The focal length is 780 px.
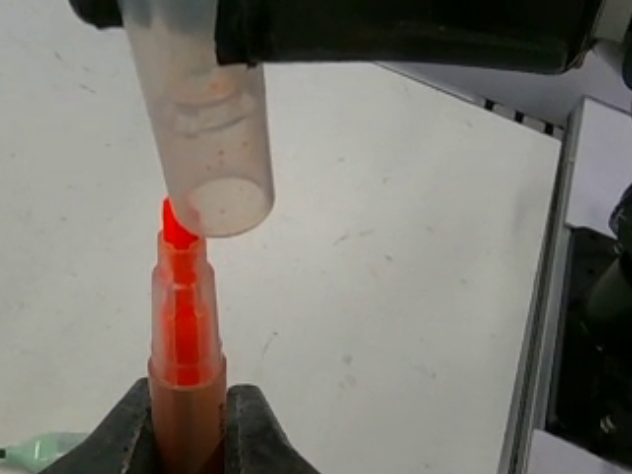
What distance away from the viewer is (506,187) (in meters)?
0.655

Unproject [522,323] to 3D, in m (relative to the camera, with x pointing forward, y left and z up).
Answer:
(0.553, -0.143, -0.061)

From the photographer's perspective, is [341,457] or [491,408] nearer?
[341,457]

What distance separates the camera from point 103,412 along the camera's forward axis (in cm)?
41.1

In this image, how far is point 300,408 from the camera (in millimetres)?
451

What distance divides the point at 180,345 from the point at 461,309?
1.503 ft

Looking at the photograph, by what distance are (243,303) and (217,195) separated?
1.355 ft

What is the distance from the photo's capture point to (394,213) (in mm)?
595

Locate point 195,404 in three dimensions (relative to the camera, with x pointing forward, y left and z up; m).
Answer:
(0.109, 0.017, -0.024)

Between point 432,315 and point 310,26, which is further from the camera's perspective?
point 432,315

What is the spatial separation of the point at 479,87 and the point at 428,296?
11.86 inches

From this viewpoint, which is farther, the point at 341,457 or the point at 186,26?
the point at 341,457

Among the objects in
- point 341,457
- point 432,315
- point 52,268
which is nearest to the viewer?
point 341,457

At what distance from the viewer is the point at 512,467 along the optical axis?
18.38 inches

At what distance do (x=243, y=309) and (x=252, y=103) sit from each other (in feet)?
1.363

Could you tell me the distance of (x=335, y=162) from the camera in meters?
0.618

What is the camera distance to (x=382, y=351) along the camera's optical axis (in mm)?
500

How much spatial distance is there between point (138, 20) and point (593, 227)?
2.020ft

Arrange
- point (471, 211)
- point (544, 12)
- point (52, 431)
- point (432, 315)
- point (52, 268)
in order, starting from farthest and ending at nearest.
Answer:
point (471, 211) > point (432, 315) > point (52, 268) > point (52, 431) > point (544, 12)

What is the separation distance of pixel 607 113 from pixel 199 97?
2.464ft

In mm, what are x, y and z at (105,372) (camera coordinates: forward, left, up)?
(429, 120, -77)

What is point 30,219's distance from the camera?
0.490 meters

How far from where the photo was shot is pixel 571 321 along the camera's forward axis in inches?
21.71
